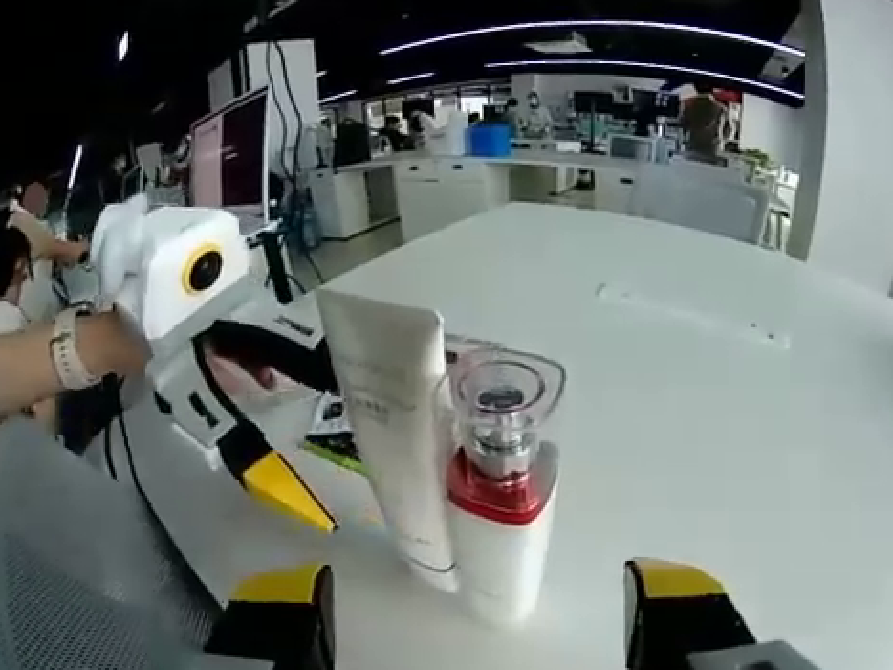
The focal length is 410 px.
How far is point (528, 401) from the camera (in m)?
0.12
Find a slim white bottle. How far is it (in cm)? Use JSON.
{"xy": [503, 473], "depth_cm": 13.3}
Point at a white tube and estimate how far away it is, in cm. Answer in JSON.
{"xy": [389, 349], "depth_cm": 13.5}
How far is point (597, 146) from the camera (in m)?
4.57
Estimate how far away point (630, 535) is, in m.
0.25
